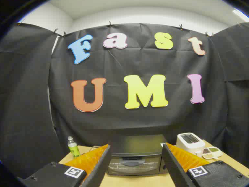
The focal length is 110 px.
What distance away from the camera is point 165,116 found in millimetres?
774

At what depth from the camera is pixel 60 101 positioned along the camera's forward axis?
32.71 inches

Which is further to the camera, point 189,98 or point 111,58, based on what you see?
point 111,58

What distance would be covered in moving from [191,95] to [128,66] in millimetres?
610

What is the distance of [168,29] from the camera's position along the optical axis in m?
0.926

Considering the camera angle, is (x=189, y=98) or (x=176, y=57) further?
(x=176, y=57)

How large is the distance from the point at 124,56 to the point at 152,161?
2.927ft

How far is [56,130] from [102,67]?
0.790m

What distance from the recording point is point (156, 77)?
85.6cm

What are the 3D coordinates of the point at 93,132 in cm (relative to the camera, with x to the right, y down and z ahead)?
(-26.3, 36.1, 79.6)

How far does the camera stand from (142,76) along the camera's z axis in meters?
0.868

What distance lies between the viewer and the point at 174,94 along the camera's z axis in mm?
810

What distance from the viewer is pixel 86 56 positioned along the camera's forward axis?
35.96 inches

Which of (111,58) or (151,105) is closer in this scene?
(151,105)

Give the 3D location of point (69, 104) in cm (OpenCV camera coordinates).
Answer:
(-48.2, 9.1, 84.1)

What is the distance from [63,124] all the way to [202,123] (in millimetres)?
1283

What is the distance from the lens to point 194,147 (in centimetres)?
38.3

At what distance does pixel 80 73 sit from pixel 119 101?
1.506ft

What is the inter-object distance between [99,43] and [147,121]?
0.927 metres

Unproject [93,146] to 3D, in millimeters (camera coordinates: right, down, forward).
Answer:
(-284, 504, 775)

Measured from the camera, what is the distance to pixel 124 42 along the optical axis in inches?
35.97
